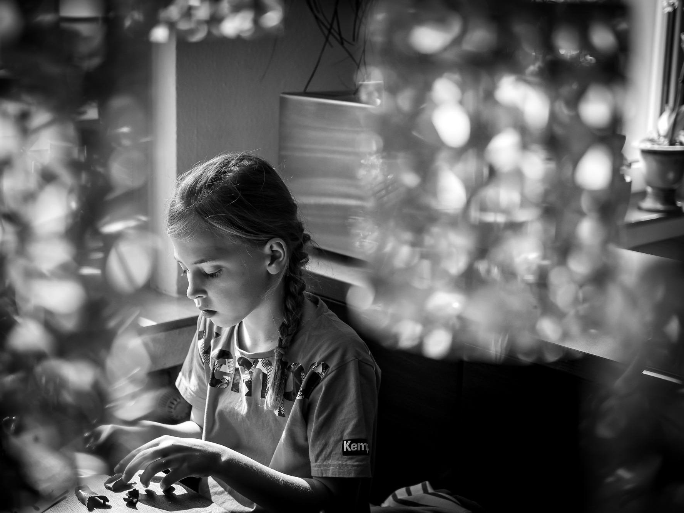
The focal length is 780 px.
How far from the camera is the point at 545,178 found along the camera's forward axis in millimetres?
1000

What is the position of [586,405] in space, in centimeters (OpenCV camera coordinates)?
(29, 18, 92)

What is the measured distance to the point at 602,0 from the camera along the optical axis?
0.93 m

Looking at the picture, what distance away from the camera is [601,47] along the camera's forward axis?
0.93m

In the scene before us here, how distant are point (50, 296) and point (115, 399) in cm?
20

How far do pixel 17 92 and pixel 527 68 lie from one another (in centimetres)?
71

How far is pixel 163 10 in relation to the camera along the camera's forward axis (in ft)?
3.98

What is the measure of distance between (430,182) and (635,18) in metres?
0.41

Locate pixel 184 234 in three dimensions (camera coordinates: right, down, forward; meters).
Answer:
(-0.17, -0.02, 0.85)

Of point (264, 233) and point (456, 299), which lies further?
point (456, 299)

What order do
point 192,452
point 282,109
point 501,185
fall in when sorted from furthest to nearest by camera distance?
point 282,109 → point 501,185 → point 192,452

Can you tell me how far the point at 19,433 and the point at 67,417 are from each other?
0.32 ft

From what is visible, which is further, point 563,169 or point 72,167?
point 72,167

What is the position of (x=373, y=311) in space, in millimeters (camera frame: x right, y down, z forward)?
(46, 81, 1148)

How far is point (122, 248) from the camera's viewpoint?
4.24ft

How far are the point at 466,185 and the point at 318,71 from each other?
49 cm

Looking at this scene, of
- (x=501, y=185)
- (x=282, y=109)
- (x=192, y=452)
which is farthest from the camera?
(x=282, y=109)

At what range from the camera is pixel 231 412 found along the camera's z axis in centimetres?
94

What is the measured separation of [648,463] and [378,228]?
505mm

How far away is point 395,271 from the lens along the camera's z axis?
1172mm

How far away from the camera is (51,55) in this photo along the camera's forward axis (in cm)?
114

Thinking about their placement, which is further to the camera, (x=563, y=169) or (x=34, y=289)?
(x=34, y=289)

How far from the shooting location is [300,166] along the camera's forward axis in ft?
4.37
